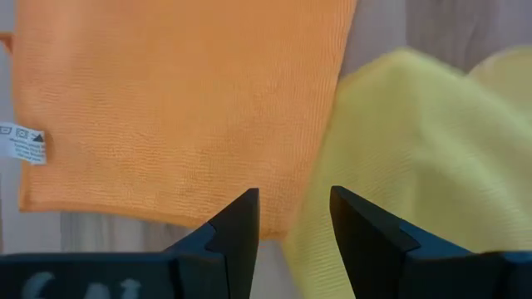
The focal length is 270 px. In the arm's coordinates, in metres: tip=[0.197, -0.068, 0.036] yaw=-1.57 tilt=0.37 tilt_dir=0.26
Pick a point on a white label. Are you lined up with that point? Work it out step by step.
White label: pixel (22, 145)
Going straight down, the gripper lands at: (294, 187)
Offset right in the picture ~ -0.155 m
Offset up in the picture ~ 0.024 m
Picture right, in the arm's axes = (cos(yaw), sin(yaw)) = (cos(-1.57), sin(-1.57)) = (0.001, -1.000)
Picture up, in the arm's axes = (-sin(yaw), cos(yaw)) = (1.000, 0.001)
Move = offset right * picture right + offset up * picture up = -0.155 * (0.001, -1.000) + 0.024 * (1.000, 0.001) = (0.024, 0.155) m
New position = tip + move = (0.197, -0.068) + (0.024, 0.155) = (0.221, 0.087) m
Length of the move = sqrt(0.024**2 + 0.155**2) = 0.157 m
Lined up (within 0.02 m)? 0.157 >= 0.02, so no
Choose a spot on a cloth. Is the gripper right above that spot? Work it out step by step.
Cloth: pixel (427, 145)
Going straight down, the gripper lands at: (294, 187)
Offset right in the picture ~ 0.059 m
Offset up in the picture ~ 0.022 m
Picture right, in the arm's axes = (cos(yaw), sin(yaw)) = (cos(-1.57), sin(-1.57)) = (0.001, -1.000)
Picture up, in the arm's axes = (-sin(yaw), cos(yaw)) = (1.000, 0.001)
Move = offset right * picture right + offset up * picture up = 0.059 * (0.001, -1.000) + 0.022 * (1.000, 0.001) = (0.022, -0.059) m
New position = tip + move = (0.197, -0.068) + (0.022, -0.059) = (0.219, -0.127) m
Length of the move = sqrt(0.022**2 + (-0.059)**2) = 0.063 m
Lined up (within 0.02 m)? 0.063 >= 0.02, so no
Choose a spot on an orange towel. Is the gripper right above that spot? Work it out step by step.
Orange towel: pixel (174, 90)
Going straight down, the gripper lands at: (294, 187)
Offset right in the picture ~ -0.069 m
Offset up in the picture ~ 0.056 m
Picture right, in the arm's axes = (cos(yaw), sin(yaw)) = (cos(-1.57), sin(-1.57)) = (0.001, -1.000)
Picture up, in the arm's axes = (-sin(yaw), cos(yaw)) = (1.000, 0.001)
Move = offset right * picture right + offset up * picture up = -0.069 * (0.001, -1.000) + 0.056 * (1.000, 0.001) = (0.056, 0.069) m
New position = tip + move = (0.197, -0.068) + (0.056, 0.069) = (0.253, 0.001) m
Length of the move = sqrt(0.056**2 + 0.069**2) = 0.089 m
Lined up (within 0.02 m)? 0.089 >= 0.02, so no
